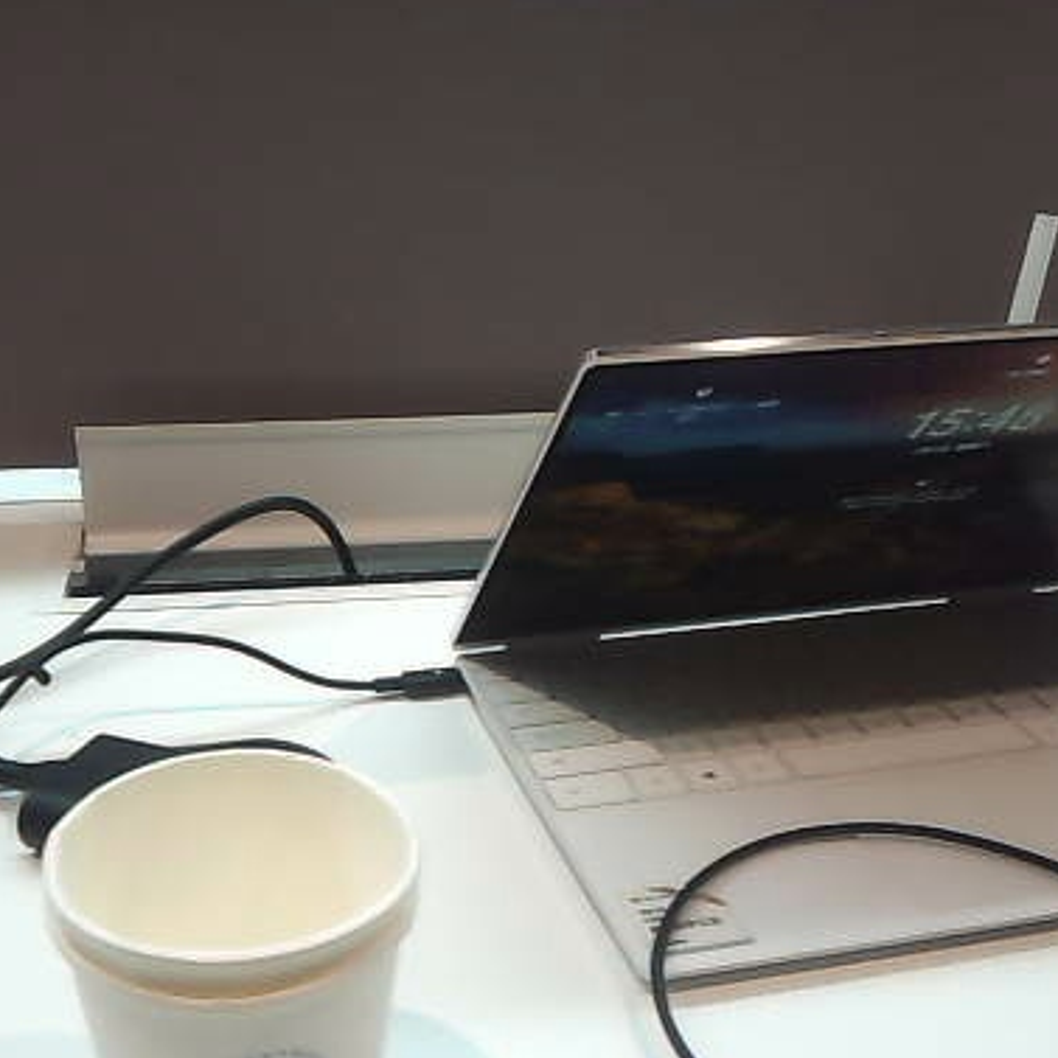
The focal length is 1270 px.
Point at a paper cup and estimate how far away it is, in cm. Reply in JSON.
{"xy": [239, 966], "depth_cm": 22.3}
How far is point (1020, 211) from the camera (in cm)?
68.4
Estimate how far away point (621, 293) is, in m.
0.681
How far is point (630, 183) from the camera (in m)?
0.656
